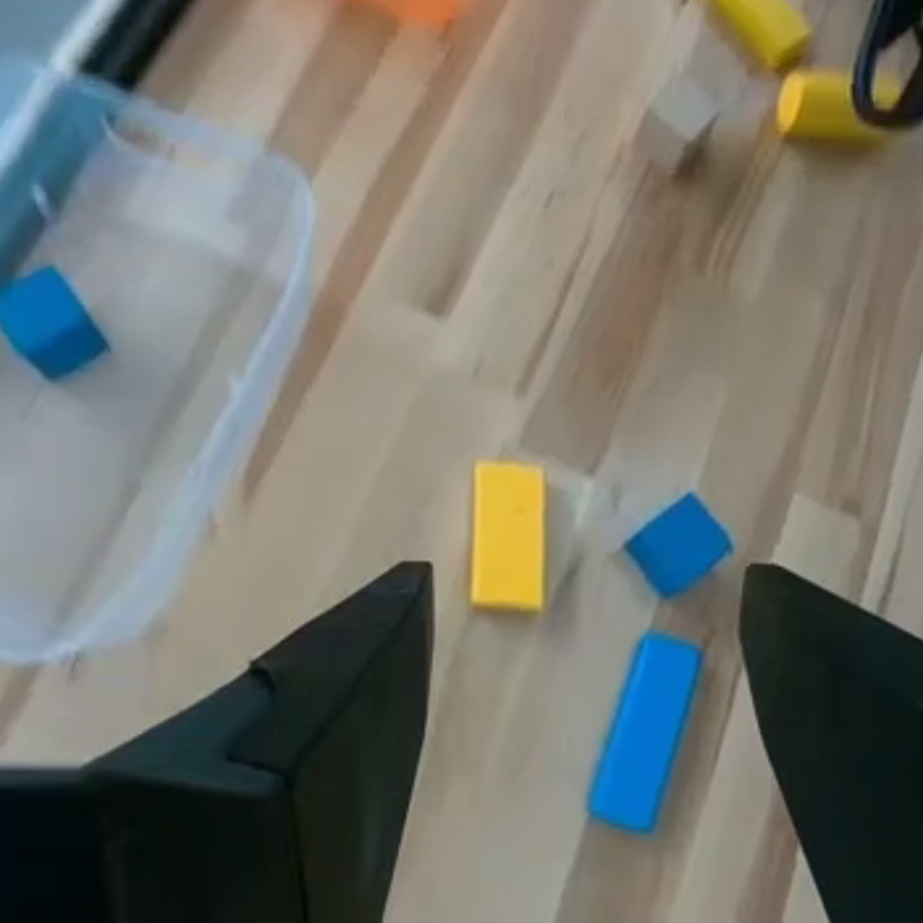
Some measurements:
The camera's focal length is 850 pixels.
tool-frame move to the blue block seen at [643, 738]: right: 1.4 in / down: 6.5 in / forward: 7.2 in
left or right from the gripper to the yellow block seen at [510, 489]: left
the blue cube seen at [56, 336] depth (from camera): 13.1 in
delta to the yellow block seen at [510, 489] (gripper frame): left: 0.7 in / down: 3.1 in / forward: 9.4 in
